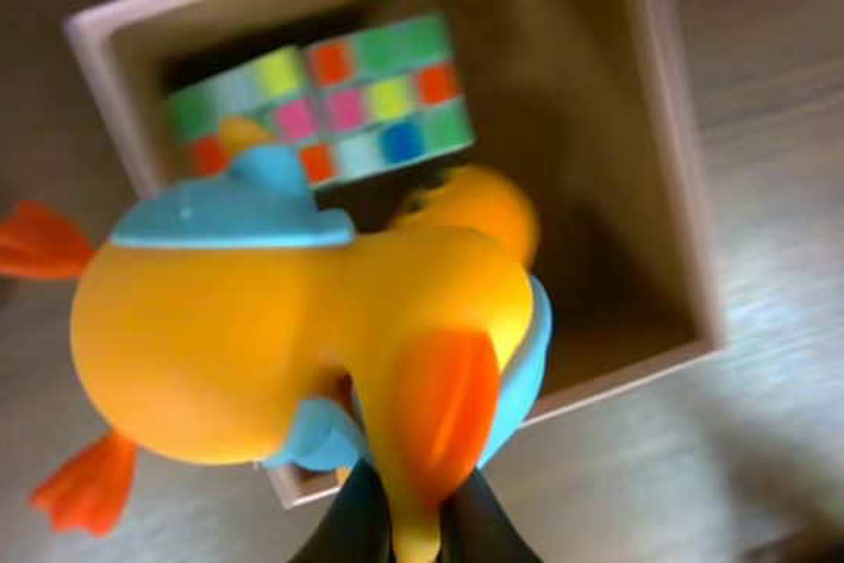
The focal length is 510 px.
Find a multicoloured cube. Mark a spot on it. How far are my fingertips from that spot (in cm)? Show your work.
Where the fingertips would meet: at (416, 462), depth ≈ 9.5 cm
Multicoloured cube: at (368, 114), depth ≈ 21.3 cm
Forward = object depth - fingertip depth = 21.3 - 9.5 = 11.8 cm
Right of the fingertips ≈ -2.1 cm
Down from the fingertips ≈ -10.4 cm
Distance = sqrt(forward^2 + right^2 + down^2) = sqrt(11.8^2 + (-2.1)^2 + (-10.4)^2) = 15.9 cm
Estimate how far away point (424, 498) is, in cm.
7.2
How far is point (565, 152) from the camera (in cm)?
28.0
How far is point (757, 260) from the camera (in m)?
0.31
